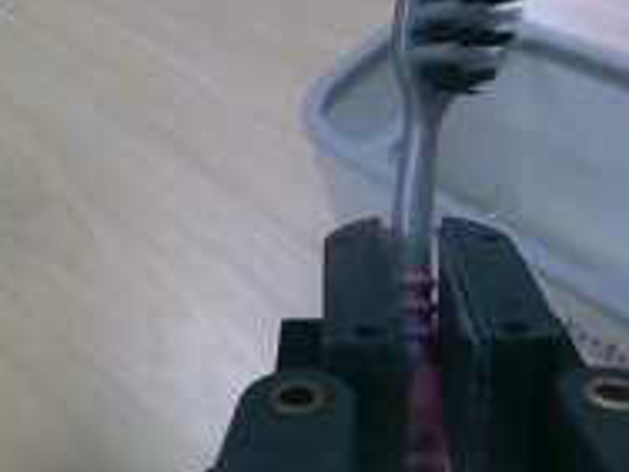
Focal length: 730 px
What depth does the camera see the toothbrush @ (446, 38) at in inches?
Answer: ~4.0 inches
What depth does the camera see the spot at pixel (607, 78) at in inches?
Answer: ~8.4 inches
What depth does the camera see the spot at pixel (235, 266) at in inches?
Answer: ~13.4 inches
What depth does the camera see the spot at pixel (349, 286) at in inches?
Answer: ~3.6 inches
